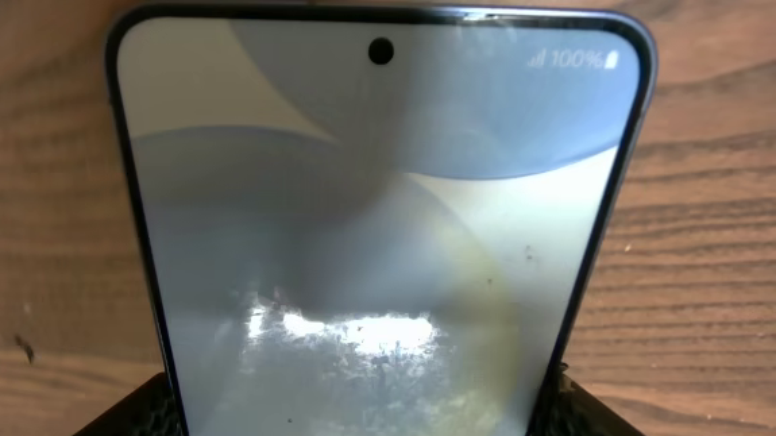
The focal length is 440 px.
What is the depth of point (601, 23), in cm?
5.8
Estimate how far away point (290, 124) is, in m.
0.062
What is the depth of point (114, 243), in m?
0.133
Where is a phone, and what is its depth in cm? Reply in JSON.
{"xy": [375, 150], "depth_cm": 6.3}
